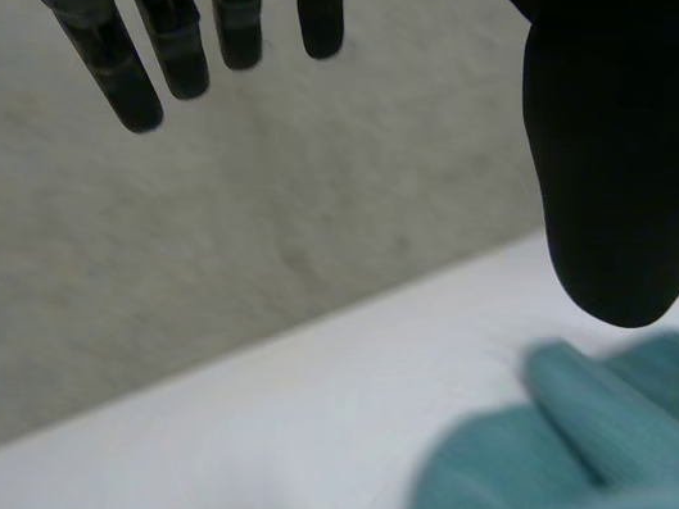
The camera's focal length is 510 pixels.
1. Range to pixel [317, 175]? Reply in plain English.
Estimated at 77.8 centimetres.
2. Camera distance of pixel [239, 389]? Reply in plain English.
Close to 58.9 centimetres.
3. Distance from camera to pixel [294, 312]: does it exceed 200 centimetres? (yes/no)
No.
4. I'd like to know how much farther pixel [472, 236] is than pixel [128, 145] from where the camera is. Reply in plain English.
24.7 centimetres behind.
5. Pick the farther one: pixel [460, 232] or pixel [77, 280]. Reply in plain English.
I think pixel [460, 232].
6. How far apart are pixel [317, 175] and pixel [472, 236] in real space, point to point? Reply in plain English.
They're about 31.7 centimetres apart.
